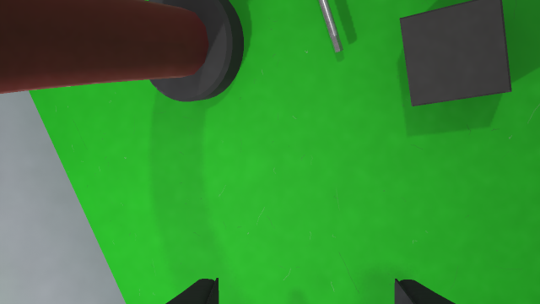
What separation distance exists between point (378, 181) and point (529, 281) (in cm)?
11.0

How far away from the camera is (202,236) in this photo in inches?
14.44

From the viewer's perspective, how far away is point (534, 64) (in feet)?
0.77

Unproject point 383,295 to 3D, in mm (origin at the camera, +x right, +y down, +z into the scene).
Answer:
(83, 105, 303)

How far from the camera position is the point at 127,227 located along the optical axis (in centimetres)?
40.6

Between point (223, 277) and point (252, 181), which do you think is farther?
point (223, 277)

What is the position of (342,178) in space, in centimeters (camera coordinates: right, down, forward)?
(5.2, 1.9, 30.0)

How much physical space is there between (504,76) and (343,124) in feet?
0.36

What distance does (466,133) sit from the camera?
258 mm

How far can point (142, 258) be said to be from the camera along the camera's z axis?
40.6 centimetres

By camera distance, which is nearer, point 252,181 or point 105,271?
point 252,181

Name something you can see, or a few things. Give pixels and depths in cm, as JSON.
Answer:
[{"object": "block", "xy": [456, 52], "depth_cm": 21.0}]

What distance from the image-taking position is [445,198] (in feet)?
0.89

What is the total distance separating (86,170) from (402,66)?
1.044 ft

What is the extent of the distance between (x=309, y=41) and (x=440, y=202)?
0.463 feet

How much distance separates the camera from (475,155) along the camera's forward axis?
0.26 meters

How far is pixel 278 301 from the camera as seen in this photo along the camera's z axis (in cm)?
34.5

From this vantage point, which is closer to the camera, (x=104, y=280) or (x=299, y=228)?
(x=299, y=228)
